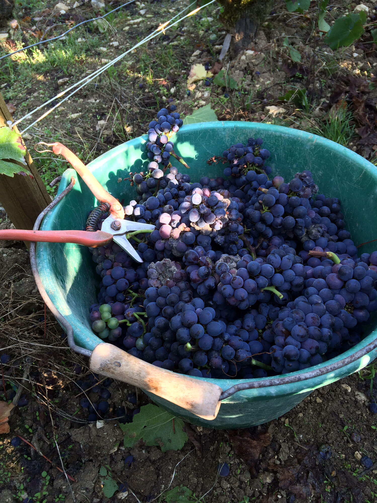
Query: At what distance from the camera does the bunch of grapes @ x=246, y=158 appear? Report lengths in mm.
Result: Roughly 517 mm
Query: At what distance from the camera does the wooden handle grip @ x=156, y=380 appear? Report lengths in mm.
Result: Roughly 329 mm
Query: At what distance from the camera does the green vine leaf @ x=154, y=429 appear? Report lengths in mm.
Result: Roughly 510 mm
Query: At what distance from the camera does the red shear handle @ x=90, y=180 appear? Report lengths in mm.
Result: Roughly 472 mm
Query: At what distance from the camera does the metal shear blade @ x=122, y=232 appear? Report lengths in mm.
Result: Roughly 469 mm
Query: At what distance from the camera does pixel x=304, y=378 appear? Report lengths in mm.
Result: Roughly 343 mm
